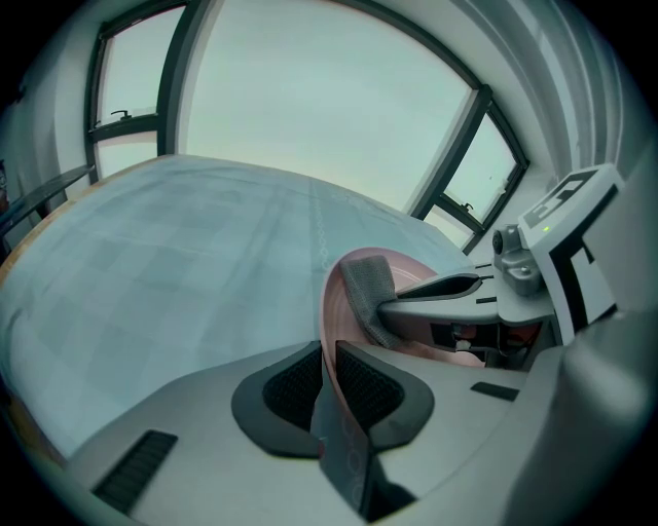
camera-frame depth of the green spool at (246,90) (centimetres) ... Green spool not found
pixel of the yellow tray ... Can't see any yellow tray
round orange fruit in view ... No
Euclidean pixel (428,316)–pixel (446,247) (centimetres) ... 61
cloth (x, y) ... (369,294)
